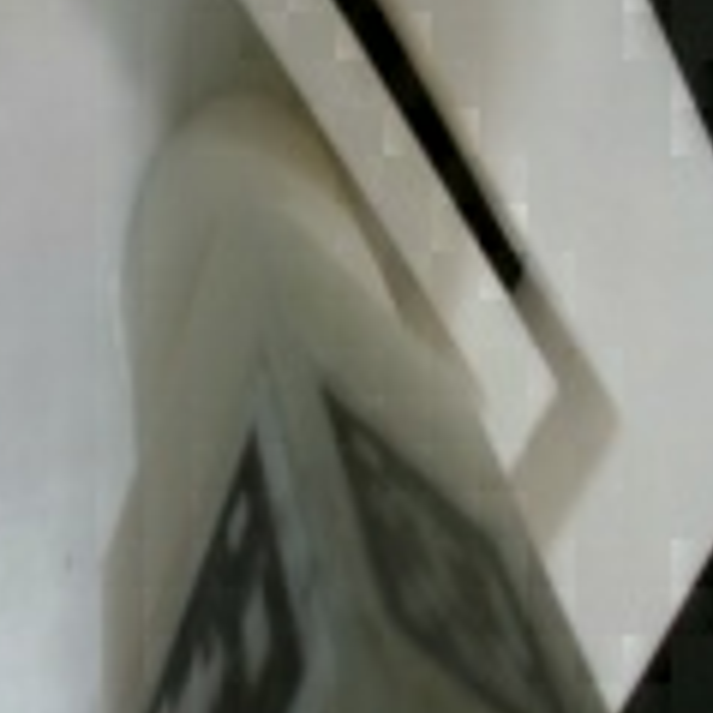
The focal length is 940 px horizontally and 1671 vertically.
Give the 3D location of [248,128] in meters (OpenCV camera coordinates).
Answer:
(-0.014, -0.017, 0.121)

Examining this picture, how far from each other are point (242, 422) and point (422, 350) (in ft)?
0.111

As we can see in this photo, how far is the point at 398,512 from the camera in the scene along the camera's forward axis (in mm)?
75

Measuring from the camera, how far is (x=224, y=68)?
12.5 centimetres

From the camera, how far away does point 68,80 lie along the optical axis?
0.119 m

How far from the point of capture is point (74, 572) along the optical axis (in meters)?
0.135

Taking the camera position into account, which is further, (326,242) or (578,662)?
(326,242)

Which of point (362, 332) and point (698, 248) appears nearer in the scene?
point (362, 332)

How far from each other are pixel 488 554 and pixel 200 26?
0.199 ft

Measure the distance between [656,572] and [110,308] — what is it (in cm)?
7.6

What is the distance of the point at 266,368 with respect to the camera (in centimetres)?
7.8

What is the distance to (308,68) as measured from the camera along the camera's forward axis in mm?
103

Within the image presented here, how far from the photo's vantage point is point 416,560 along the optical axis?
71 millimetres

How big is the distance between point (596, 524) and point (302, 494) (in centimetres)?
6.8

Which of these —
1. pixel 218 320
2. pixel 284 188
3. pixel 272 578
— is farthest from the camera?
pixel 284 188

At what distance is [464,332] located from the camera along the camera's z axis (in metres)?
0.116

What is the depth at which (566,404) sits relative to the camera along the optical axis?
0.421 feet

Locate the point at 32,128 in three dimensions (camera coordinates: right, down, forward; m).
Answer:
(-0.042, -0.016, 0.119)

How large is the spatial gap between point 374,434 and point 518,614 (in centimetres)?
1.5

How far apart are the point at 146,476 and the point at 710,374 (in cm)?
7.3

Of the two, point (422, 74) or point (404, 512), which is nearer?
point (404, 512)

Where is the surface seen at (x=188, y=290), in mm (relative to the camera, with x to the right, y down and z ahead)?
(-20, -4, 109)

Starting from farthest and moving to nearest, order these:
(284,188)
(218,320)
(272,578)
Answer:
(284,188), (218,320), (272,578)
